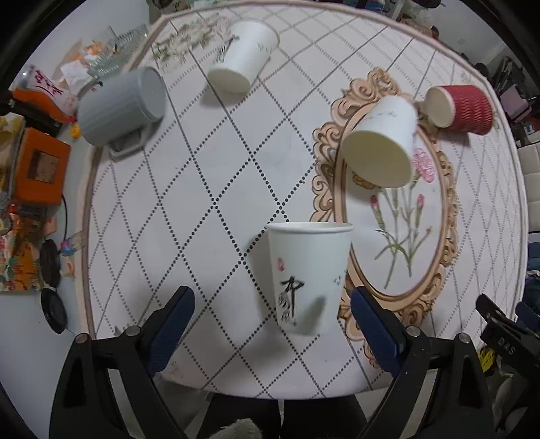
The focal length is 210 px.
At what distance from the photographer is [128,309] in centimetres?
20.4

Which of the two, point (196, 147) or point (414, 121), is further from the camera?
point (196, 147)

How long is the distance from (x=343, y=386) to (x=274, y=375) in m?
0.090

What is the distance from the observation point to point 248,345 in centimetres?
19.9

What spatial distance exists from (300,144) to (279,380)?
268 mm

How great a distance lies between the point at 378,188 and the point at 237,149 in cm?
15.9

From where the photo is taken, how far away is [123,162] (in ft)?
0.702

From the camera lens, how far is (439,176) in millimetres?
201

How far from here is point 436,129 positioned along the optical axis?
205 mm

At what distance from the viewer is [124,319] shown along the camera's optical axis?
204 millimetres

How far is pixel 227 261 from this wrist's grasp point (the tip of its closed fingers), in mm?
85

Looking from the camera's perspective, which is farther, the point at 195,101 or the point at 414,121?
the point at 195,101

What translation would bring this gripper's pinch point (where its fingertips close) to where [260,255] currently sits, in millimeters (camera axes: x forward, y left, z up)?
(73, 11, 9)

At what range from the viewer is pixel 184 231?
0.207 meters

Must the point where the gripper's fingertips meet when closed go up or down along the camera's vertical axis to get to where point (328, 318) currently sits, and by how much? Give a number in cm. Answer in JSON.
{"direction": "down", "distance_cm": 3.4}

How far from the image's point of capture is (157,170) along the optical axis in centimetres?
21.1

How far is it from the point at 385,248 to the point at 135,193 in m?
0.296

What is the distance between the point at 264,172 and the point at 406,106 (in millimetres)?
170

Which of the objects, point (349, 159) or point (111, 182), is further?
point (111, 182)

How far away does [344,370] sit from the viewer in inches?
7.60

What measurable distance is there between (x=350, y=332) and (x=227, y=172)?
218 millimetres

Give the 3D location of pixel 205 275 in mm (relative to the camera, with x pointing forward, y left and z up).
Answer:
(204, 69, -48)

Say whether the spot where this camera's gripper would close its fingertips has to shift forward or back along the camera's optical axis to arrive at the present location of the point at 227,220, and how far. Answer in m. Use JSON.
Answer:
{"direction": "forward", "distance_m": 0.075}

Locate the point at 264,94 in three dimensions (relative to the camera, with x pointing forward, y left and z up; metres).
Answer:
(0.212, 0.009, 0.163)

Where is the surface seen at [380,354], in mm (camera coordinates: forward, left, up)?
(67, -46, -53)
